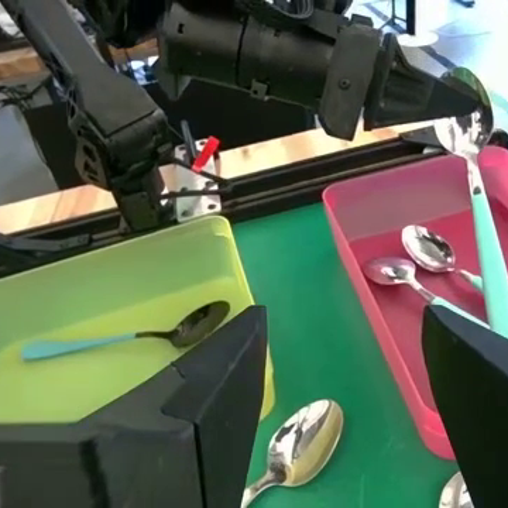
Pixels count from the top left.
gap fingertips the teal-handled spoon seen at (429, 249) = 33.5 cm
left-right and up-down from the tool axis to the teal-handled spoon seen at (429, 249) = 9.9 cm to the right, 9.3 cm down
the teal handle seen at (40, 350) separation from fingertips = 39.7 cm
